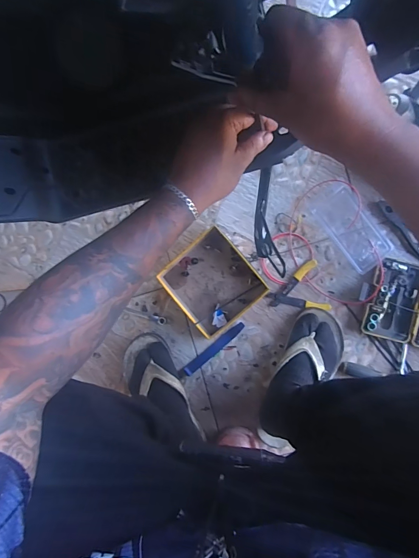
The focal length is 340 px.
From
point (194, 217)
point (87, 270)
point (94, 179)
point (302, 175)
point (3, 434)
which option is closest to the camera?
point (3, 434)

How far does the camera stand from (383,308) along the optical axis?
656 millimetres

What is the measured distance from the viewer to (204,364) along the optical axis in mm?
711

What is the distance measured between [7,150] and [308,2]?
1.269ft

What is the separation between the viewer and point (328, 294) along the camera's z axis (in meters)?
0.70

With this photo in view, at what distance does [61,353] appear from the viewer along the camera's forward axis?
0.889 feet

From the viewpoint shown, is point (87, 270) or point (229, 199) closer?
point (87, 270)

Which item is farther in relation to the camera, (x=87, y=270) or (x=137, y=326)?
(x=137, y=326)

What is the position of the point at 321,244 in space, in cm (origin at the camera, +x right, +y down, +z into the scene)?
(22.9, -7.0, 69.3)

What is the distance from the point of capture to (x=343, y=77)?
0.778 feet

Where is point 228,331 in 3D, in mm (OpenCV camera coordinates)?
(40, 109, 704)

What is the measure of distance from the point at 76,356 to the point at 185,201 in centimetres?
16.9

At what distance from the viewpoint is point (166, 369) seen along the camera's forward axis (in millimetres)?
695

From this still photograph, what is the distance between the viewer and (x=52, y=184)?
437 millimetres

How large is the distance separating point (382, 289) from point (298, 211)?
0.22 metres

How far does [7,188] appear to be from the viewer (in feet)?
1.31

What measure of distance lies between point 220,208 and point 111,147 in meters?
0.31

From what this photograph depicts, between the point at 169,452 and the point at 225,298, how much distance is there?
37.3 cm

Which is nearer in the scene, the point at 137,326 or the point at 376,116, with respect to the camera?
the point at 376,116

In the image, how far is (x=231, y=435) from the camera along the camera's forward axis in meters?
0.69

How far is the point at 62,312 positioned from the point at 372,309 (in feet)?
1.93

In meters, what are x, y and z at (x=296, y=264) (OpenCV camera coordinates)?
(0.180, -0.030, 0.696)

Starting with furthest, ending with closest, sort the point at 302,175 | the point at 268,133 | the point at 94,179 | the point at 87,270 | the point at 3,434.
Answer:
the point at 302,175, the point at 94,179, the point at 268,133, the point at 87,270, the point at 3,434
